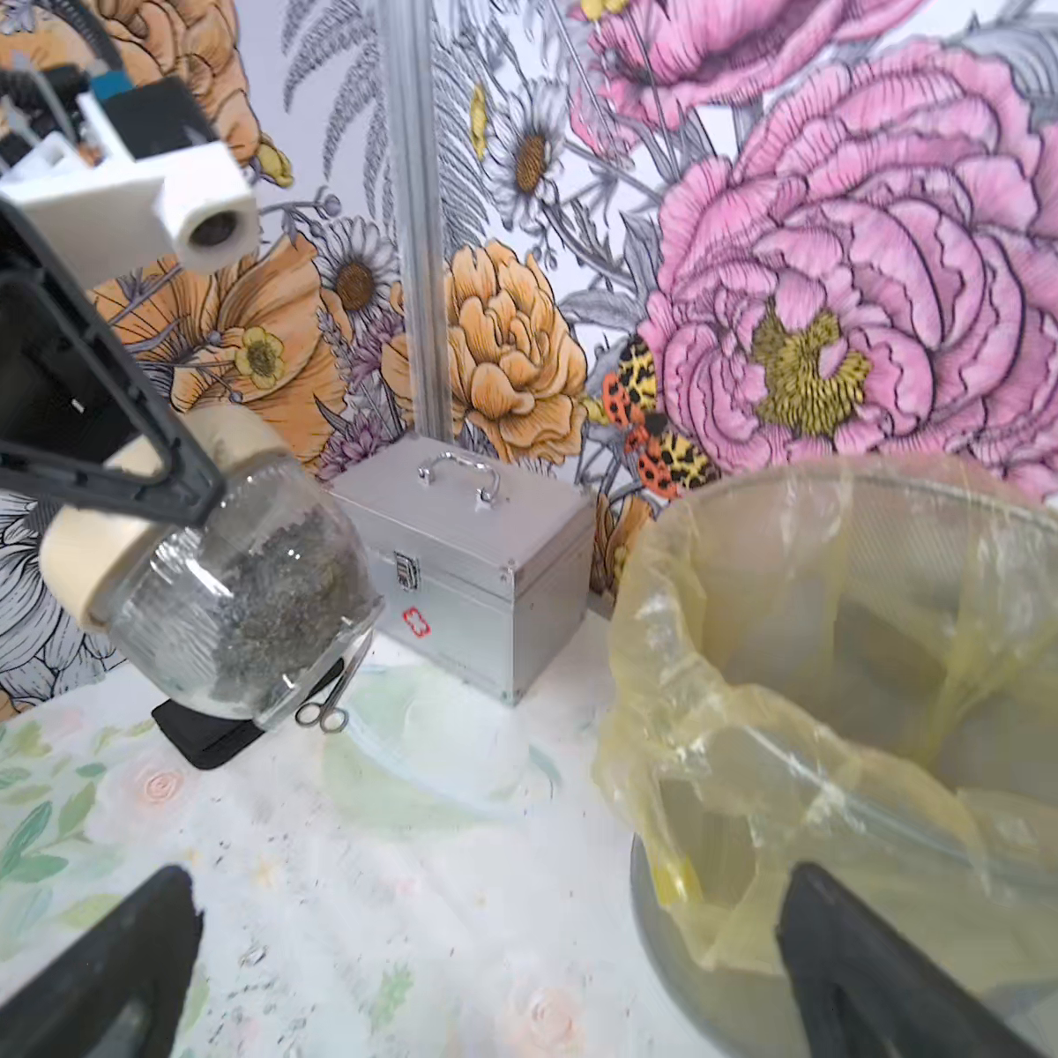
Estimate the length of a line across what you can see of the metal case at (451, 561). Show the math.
Actual size ≈ 20.7 cm
Endpoints: (410, 645), (501, 462)
Size in the image = √((501 - 410)² + (645 - 462)²) = 204 px
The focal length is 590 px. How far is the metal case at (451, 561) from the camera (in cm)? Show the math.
Depth = focal length × actual size / size in the image = 590 × 20.7 / 204 = 59.9 cm
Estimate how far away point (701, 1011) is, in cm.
38.5
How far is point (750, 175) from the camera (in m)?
0.45
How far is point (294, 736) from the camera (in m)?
0.56
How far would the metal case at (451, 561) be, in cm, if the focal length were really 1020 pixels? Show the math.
Depth = focal length × actual size / size in the image = 1020 × 20.7 / 204 = 103.5 cm
